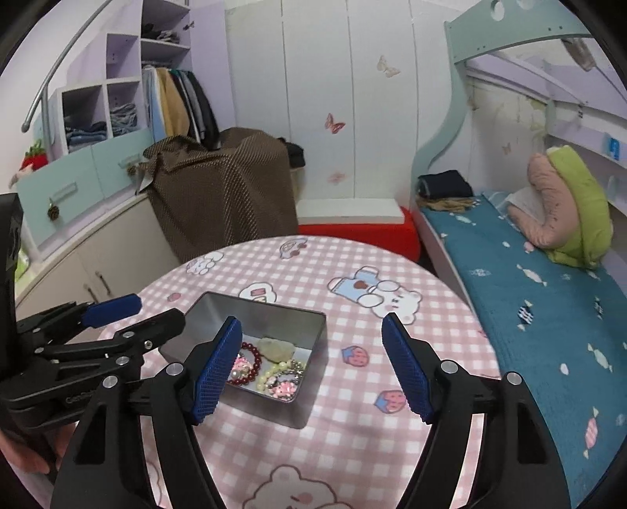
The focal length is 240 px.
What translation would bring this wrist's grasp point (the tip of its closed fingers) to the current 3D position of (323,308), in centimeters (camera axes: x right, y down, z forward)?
(1.9, 2.8, 18.9)

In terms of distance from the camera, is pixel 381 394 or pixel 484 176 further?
pixel 484 176

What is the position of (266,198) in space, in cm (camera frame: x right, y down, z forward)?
(-18.2, -26.5, 101.0)

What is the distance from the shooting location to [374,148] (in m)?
1.36

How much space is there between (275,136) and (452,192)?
3.700ft

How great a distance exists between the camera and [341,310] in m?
0.31

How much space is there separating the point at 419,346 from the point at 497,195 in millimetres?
1759

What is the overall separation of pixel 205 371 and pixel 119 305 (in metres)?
0.14

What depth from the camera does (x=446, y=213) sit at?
1.17 m

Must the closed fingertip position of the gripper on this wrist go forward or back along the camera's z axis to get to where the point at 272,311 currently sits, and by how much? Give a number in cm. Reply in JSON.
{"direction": "forward", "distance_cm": 10.9}

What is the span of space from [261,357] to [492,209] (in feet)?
5.24

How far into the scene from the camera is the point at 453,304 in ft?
0.96

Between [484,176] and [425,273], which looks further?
[484,176]

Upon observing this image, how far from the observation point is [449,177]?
1.19 meters

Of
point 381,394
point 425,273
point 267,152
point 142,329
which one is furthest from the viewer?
point 267,152

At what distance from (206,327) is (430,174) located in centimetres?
148.3

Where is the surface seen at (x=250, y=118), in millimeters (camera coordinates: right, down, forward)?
(-374, -913, 1341)

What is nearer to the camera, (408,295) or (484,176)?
(408,295)

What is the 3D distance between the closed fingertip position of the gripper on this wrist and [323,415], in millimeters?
129

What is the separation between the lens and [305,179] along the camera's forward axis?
1544mm

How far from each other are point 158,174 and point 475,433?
3.895 ft

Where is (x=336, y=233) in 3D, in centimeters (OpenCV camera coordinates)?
(15.3, -14.8, 134.8)

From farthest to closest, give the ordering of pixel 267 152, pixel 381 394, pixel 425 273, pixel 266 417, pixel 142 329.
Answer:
pixel 267 152
pixel 425 273
pixel 381 394
pixel 266 417
pixel 142 329

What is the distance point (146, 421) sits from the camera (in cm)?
17.7

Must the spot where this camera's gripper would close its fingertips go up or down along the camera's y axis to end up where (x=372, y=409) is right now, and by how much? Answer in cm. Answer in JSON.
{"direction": "down", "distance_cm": 10.6}

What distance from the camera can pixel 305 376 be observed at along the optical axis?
166 mm

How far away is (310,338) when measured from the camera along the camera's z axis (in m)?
0.24
